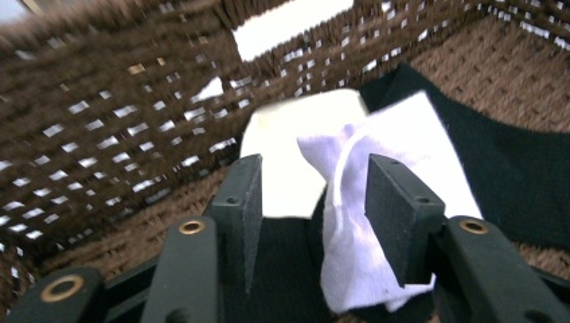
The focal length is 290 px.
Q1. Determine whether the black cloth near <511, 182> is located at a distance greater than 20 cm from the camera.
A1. no

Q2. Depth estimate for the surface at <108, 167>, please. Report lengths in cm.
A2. That's 15.0 cm.

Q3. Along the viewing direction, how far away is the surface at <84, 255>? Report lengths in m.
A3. It's about 0.167 m away.

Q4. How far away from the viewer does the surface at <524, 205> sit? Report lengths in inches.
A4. That's 6.2 in.

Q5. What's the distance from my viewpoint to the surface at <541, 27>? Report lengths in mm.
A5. 219 mm or so.

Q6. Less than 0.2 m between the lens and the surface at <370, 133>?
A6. yes

